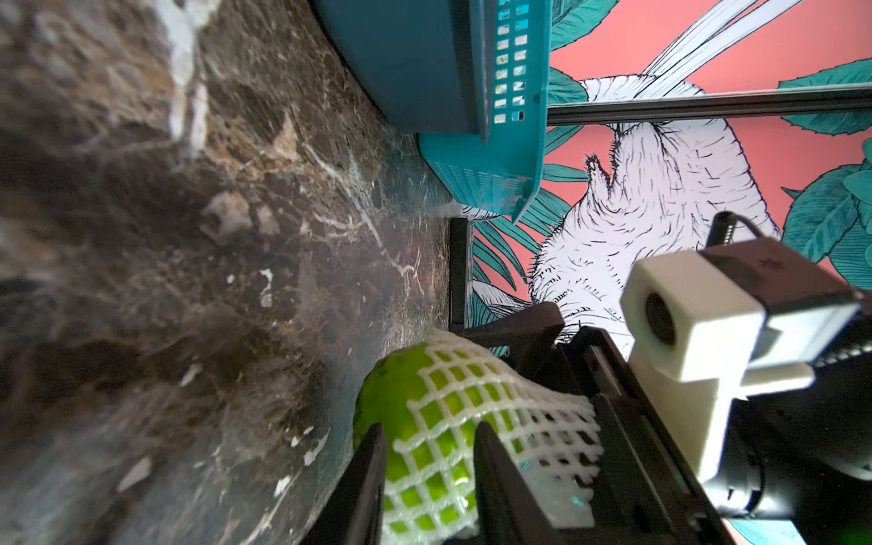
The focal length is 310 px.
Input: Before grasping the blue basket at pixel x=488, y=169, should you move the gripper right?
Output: yep
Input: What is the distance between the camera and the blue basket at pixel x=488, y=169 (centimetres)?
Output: roughly 26.0cm
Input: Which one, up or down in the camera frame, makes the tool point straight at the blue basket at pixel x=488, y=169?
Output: up
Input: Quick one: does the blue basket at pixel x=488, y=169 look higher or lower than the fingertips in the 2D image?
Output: higher
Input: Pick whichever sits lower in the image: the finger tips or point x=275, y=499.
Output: point x=275, y=499
